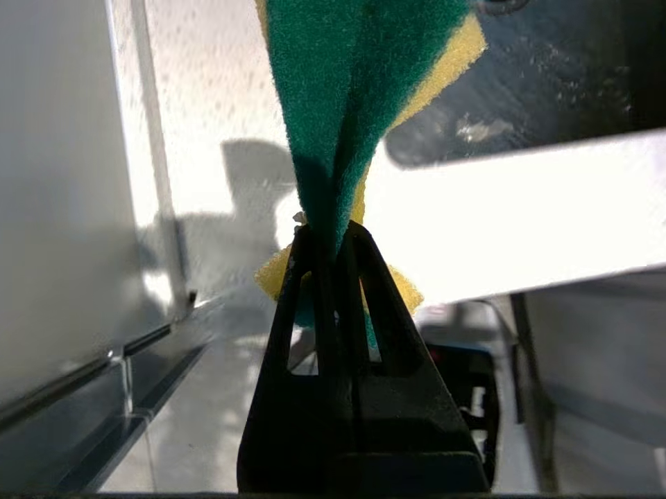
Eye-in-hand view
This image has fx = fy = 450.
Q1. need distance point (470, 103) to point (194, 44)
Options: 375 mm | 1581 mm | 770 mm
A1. 375 mm

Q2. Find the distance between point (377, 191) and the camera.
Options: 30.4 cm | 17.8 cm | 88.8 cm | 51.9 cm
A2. 30.4 cm

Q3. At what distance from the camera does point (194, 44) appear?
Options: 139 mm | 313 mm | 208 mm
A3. 313 mm

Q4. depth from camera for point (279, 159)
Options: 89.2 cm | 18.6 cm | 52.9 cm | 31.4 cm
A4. 31.4 cm

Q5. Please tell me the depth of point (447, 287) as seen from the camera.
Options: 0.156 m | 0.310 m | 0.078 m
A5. 0.310 m

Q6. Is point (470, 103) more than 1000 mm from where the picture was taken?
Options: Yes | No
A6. No

